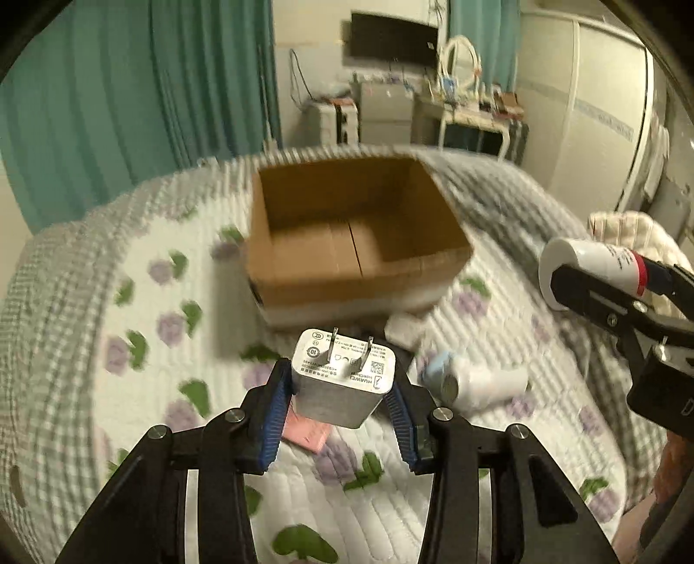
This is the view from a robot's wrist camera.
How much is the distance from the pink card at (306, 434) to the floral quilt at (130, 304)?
26.8 centimetres
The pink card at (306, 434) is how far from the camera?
21.4 centimetres
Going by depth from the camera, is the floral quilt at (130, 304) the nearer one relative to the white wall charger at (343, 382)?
nope
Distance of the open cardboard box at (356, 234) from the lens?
39.0 centimetres
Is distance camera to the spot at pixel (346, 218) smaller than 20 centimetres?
nope
